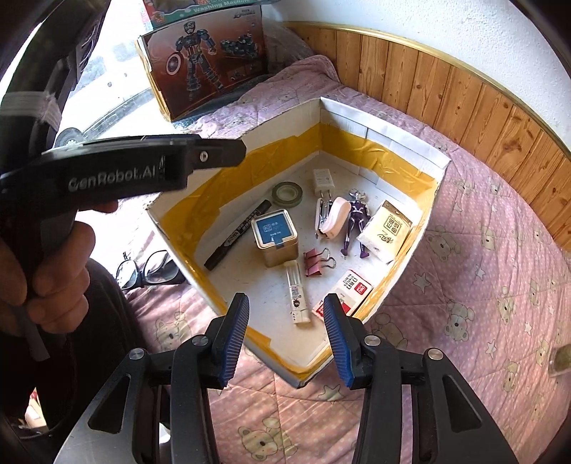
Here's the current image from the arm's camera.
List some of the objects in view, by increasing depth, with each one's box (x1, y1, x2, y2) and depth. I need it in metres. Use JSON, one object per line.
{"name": "white plastic tube", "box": [284, 261, 310, 324], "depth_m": 0.245}
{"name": "beige square tin", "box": [251, 209, 299, 268], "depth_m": 0.255}
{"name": "red and white box", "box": [312, 269, 373, 320], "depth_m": 0.264}
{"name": "beige tissue pack", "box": [358, 201, 412, 264], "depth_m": 0.264}
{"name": "pink binder clip", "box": [304, 248, 336, 277], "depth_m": 0.281}
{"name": "pink stapler", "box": [319, 197, 351, 239], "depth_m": 0.285}
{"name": "black eyeglasses", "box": [116, 250, 186, 291], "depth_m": 0.291}
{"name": "black marker pen", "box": [204, 200, 271, 271], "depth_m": 0.297}
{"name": "purple action figure", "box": [341, 189, 370, 258], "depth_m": 0.302}
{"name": "white cardboard box", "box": [148, 98, 450, 387], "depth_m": 0.316}
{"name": "white power adapter", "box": [313, 168, 335, 198], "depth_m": 0.333}
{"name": "green tape roll", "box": [272, 182, 303, 208], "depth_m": 0.343}

